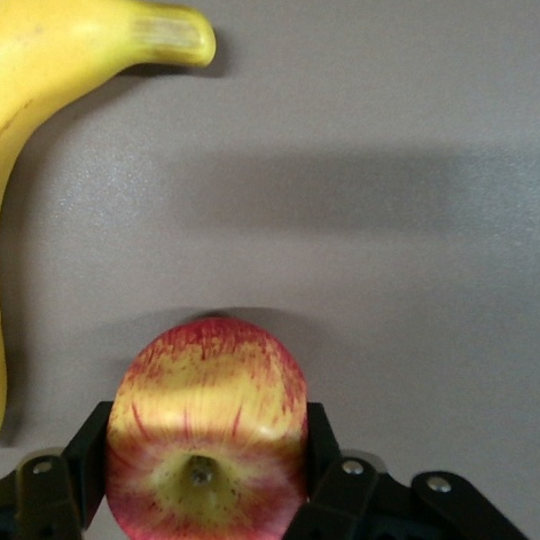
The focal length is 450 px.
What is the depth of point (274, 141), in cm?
16.8
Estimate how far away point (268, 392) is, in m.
0.129
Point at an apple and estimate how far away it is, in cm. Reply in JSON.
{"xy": [206, 437], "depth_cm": 12.2}
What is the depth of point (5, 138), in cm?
14.6
